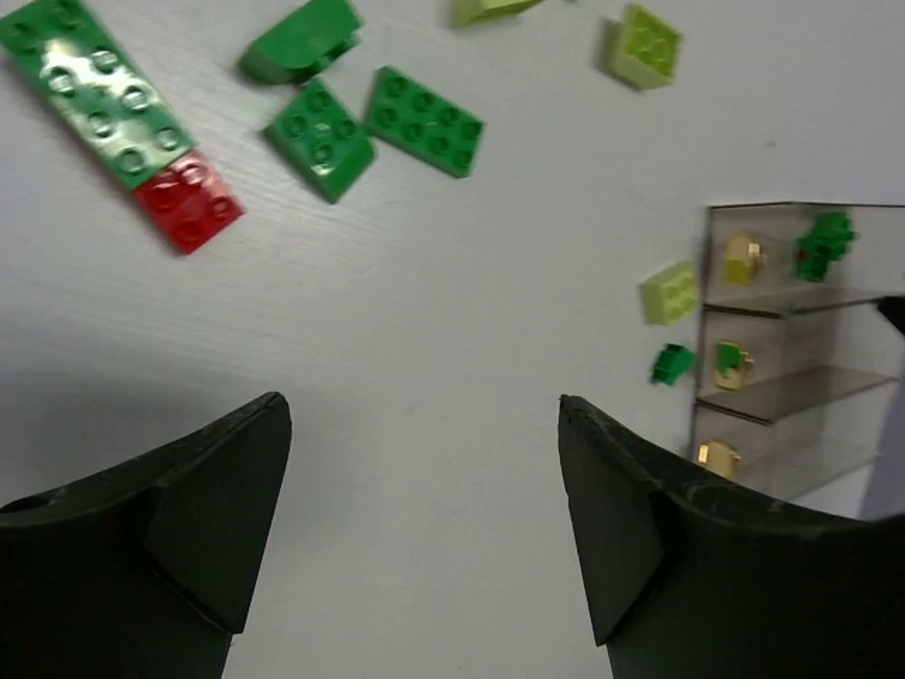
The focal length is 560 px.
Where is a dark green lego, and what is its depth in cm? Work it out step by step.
Pixel: (316, 133)
Edges: (289, 106), (359, 176)
Apparent size = √((359 - 289)² + (176 - 106)²) = 99 px
Physical size ≈ 4.4 cm
Distance from the camera = focal length · physical size / apparent size = 560 · 4.4 / 99 = 24.9 cm
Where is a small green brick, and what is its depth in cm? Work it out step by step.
Pixel: (670, 290)
Edges: (643, 298), (696, 290)
Apparent size = √((696 - 643)² + (298 - 290)²) = 54 px
Physical size ≈ 4.0 cm
Distance from the camera = focal length · physical size / apparent size = 560 · 4.0 / 54 = 41.5 cm
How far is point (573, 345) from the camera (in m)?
0.379
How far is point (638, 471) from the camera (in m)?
0.091
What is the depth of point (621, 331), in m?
0.400
